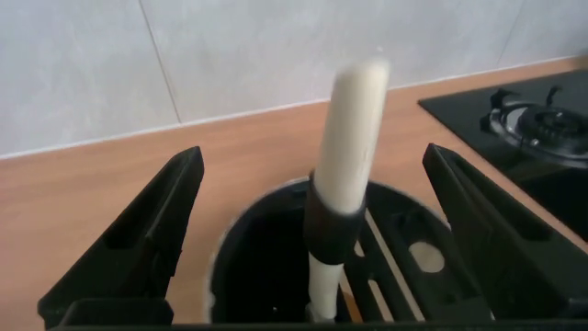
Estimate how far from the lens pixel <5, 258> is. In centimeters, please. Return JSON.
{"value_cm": 37.4}
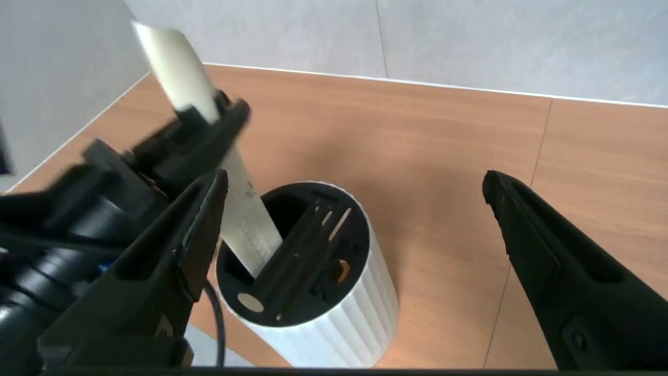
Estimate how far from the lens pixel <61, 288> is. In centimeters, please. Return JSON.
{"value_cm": 21.0}
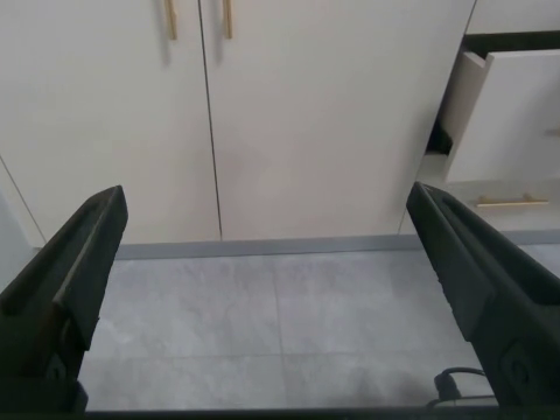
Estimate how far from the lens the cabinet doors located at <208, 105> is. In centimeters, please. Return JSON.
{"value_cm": 65.5}
